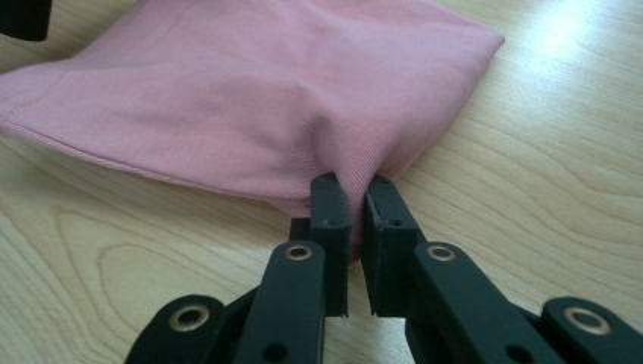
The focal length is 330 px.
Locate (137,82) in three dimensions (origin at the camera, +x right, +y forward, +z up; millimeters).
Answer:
(-80, 144, 44)

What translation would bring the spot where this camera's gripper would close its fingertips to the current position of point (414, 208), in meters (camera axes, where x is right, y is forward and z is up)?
(0.028, 0.015, -0.002)

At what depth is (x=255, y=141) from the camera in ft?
0.41

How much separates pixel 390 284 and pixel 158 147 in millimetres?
96

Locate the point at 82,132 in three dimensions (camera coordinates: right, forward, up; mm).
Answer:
(-90, 123, 19)

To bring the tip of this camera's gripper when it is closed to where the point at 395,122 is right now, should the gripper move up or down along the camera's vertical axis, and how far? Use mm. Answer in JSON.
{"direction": "up", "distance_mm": 28}

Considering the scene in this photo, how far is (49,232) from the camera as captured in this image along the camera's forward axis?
0.12 meters

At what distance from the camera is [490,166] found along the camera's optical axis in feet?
0.46

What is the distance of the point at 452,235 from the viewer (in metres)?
0.12

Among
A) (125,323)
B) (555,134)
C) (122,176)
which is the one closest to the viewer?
(125,323)

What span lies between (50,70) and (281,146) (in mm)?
119

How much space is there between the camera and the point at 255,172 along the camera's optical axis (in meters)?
0.12

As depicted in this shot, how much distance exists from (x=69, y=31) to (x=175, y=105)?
13.0 centimetres

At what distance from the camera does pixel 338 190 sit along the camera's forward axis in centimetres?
9.5

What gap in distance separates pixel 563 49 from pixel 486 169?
0.11m

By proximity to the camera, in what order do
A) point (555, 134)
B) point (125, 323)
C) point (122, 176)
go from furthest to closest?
point (555, 134) → point (122, 176) → point (125, 323)

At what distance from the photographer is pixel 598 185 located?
134 millimetres

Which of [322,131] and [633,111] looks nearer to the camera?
[322,131]

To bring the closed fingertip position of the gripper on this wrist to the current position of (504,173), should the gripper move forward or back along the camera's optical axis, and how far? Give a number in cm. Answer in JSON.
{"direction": "forward", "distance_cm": 2.5}

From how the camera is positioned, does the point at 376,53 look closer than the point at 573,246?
No

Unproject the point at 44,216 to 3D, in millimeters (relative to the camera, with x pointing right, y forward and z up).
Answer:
(-105, 125, -13)

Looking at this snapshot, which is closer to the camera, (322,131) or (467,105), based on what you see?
(322,131)

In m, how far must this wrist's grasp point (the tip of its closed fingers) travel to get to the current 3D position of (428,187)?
0.04

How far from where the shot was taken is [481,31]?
0.584ft

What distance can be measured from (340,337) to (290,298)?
0.173 ft

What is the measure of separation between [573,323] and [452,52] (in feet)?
0.47

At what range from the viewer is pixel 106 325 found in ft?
0.34
